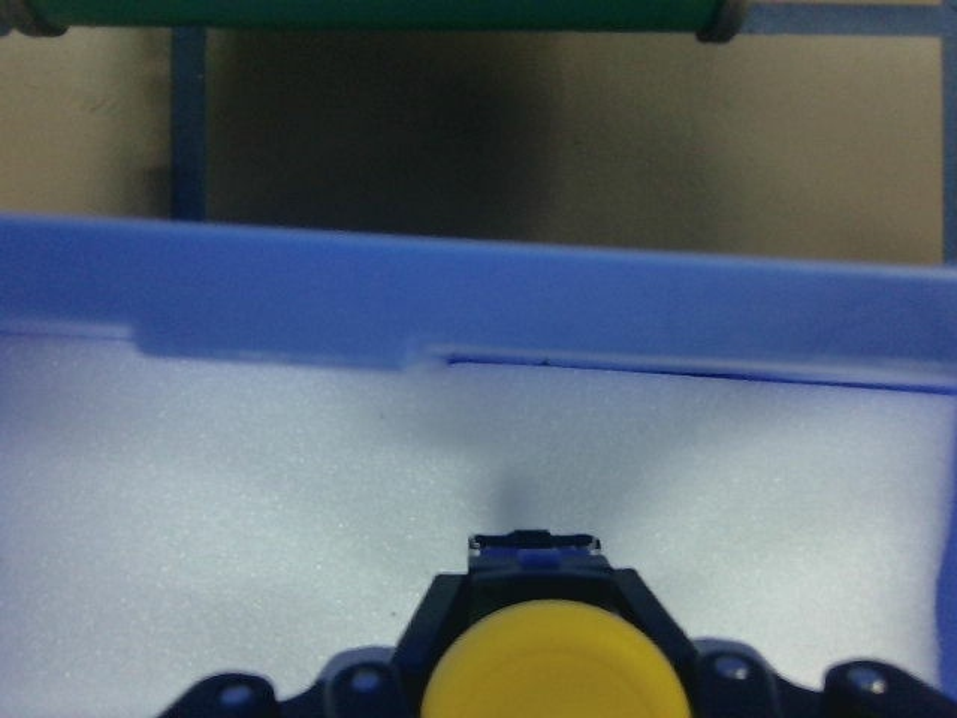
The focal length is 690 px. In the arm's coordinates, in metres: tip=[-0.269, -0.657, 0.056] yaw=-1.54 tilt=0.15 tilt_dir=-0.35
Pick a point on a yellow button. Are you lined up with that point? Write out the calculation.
Yellow button: at (540, 658)
Going straight down, the gripper lands at: (533, 610)
Offset right in the image ~ -0.006 m
Offset up in the image ~ 0.010 m (measured parallel to the ground, though from here the point appears below the landing spot)
Image right, in the arm's axes = (cos(yaw), sin(yaw)) = (cos(-1.54), sin(-1.54)) = (0.031, -1.000)
Image up, in the arm's axes = (-sin(yaw), cos(yaw)) = (1.000, 0.031)
Move = offset right * image right + offset up * image up = -0.006 * (0.031, -1.000) + 0.010 * (1.000, 0.031) = (0.010, 0.006) m
New position = tip + move = (-0.269, -0.657) + (0.010, 0.006) = (-0.259, -0.651) m
Length of the move = sqrt(0.010**2 + 0.006**2) = 0.012 m
Lined up (within 0.02 m)? 0.012 < 0.02, so yes
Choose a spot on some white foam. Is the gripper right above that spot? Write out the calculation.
White foam: at (207, 516)
Going straight down, the gripper lands at: (533, 610)
Offset right in the image ~ -0.085 m
Offset up in the image ~ 0.018 m
Image right, in the arm's axes = (cos(yaw), sin(yaw)) = (cos(-1.54), sin(-1.54)) = (0.031, -1.000)
Image up, in the arm's axes = (-sin(yaw), cos(yaw)) = (1.000, 0.031)
Move = offset right * image right + offset up * image up = -0.085 * (0.031, -1.000) + 0.018 * (1.000, 0.031) = (0.015, 0.086) m
New position = tip + move = (-0.269, -0.657) + (0.015, 0.086) = (-0.254, -0.571) m
Length of the move = sqrt(0.015**2 + 0.086**2) = 0.087 m
Lined up (within 0.02 m)? 0.087 >= 0.02, so no
